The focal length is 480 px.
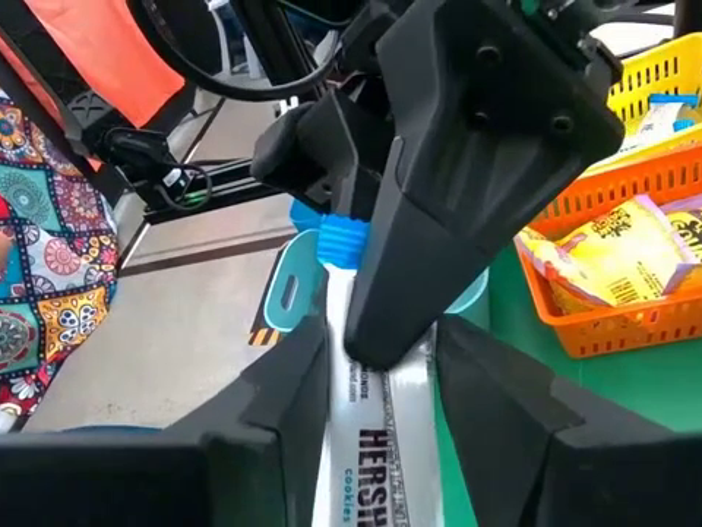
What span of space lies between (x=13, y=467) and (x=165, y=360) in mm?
1767

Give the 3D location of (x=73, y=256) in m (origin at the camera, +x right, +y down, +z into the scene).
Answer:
(-1.229, -0.029, 2.045)

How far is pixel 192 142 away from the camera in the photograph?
2.960 meters

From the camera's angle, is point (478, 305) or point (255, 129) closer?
point (478, 305)

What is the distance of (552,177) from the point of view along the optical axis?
11.8cm

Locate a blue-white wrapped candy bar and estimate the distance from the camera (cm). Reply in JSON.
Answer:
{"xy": [372, 425], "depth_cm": 9.8}

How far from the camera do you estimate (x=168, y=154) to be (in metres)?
0.591

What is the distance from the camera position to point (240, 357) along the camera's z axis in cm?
152.1

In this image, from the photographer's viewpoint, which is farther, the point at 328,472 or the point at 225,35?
the point at 225,35

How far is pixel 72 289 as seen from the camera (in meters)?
1.992

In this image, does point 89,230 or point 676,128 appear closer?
point 676,128

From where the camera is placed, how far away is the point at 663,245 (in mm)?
291

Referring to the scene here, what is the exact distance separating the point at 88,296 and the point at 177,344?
659 mm

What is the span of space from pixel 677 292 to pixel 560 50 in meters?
0.184

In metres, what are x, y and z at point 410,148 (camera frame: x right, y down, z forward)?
(0.013, -0.025, 0.105)

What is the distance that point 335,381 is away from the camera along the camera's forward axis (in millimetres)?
98

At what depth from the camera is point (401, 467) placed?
0.098 meters

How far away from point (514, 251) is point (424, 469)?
0.296 meters
